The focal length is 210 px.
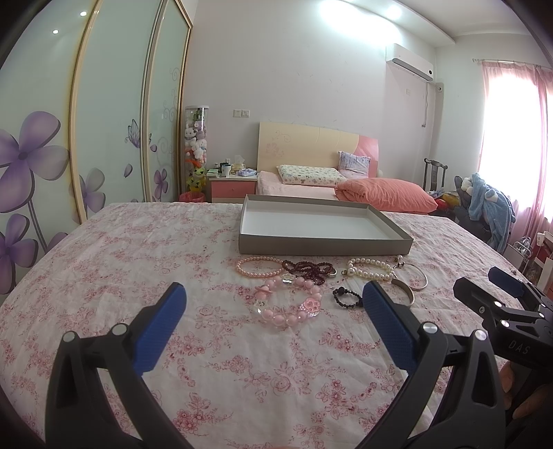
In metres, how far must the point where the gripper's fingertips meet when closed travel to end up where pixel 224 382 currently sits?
0.111

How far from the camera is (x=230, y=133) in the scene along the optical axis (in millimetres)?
2151

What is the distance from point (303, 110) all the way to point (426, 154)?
2.100 m

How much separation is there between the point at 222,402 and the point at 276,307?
0.130 m

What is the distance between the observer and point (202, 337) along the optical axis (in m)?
0.184

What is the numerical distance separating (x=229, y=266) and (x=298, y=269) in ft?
0.331

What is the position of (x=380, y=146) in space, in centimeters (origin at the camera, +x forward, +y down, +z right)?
(244.1, -105.3, 139.9)

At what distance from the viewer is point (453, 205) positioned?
5.840 ft

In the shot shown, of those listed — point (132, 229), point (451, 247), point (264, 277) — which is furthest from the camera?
point (451, 247)

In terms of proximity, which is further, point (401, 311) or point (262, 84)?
point (262, 84)

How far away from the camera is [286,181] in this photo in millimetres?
1941

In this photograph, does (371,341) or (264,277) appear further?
(264,277)

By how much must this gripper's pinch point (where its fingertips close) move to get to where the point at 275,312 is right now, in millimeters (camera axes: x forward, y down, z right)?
(99, 65, 0)

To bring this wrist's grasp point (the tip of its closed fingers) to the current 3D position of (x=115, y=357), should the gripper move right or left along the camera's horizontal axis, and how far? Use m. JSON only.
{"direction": "left", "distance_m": 0.052}

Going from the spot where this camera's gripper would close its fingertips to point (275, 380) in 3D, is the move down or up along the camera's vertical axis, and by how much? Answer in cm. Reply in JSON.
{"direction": "down", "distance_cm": 10.2}

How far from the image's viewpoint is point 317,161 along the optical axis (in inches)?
92.02

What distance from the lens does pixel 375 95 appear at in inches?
84.24

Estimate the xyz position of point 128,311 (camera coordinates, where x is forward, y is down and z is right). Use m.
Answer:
(0.190, 0.102, -0.173)

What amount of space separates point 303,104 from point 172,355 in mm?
2509

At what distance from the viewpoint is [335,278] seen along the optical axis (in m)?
0.294

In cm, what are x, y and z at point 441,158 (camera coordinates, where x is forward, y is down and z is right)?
(233.3, -99.5, 247.5)

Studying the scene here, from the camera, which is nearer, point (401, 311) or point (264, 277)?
point (401, 311)

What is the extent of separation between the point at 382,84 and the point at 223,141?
7.189ft

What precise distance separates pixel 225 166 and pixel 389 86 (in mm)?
2410

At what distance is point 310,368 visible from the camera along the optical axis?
16.3 centimetres

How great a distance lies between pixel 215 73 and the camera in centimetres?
183.0

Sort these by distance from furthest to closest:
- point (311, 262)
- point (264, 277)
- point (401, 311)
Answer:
point (311, 262)
point (264, 277)
point (401, 311)
